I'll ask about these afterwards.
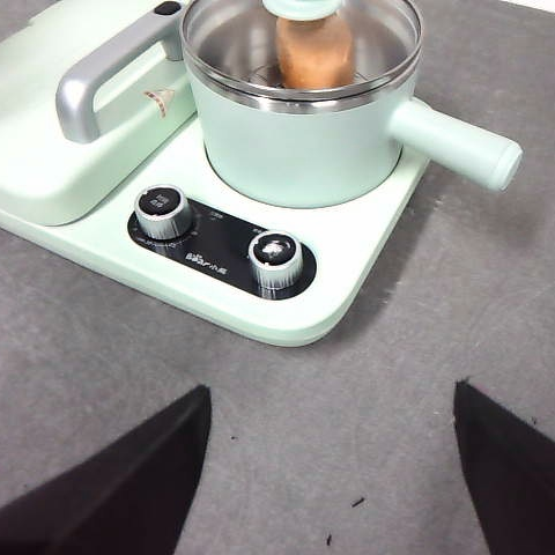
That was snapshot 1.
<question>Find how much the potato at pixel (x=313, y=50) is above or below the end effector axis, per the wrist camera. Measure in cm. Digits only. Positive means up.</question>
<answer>8.6</answer>
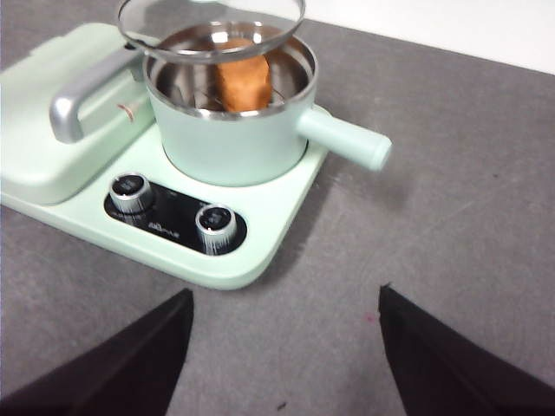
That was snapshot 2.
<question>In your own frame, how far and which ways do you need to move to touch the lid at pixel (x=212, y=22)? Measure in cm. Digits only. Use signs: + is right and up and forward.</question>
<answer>-7.3, 10.3, 33.4</answer>
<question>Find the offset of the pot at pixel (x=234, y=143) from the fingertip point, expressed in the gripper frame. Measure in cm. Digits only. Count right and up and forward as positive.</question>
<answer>-4.3, 0.3, 22.3</answer>
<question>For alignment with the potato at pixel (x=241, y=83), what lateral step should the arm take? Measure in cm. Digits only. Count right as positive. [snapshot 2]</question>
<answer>-3.9</answer>
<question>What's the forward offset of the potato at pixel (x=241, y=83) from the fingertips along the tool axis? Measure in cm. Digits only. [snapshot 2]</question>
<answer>26.4</answer>
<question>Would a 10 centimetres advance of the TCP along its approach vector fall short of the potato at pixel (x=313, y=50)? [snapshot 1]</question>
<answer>yes</answer>
